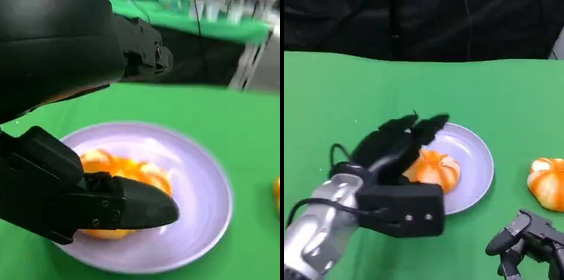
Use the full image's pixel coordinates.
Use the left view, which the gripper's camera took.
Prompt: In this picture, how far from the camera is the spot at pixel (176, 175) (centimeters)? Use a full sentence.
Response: Measured from the camera, the spot at pixel (176, 175) is 28.8 centimeters away.

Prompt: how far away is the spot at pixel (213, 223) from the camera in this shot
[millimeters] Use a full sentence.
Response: The range from the camera to the spot at pixel (213, 223) is 226 millimeters.

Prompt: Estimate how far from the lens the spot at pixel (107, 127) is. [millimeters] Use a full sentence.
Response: The spot at pixel (107, 127) sits 325 millimeters from the camera.

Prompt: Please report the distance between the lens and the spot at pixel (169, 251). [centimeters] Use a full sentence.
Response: The distance from the camera to the spot at pixel (169, 251) is 20.6 centimeters.

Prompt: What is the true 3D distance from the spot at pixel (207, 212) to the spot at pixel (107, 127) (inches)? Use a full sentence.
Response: The real-world distance between the spot at pixel (207, 212) and the spot at pixel (107, 127) is approximately 6.7 inches.

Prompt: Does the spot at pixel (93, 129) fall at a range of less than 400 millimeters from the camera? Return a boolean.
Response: true

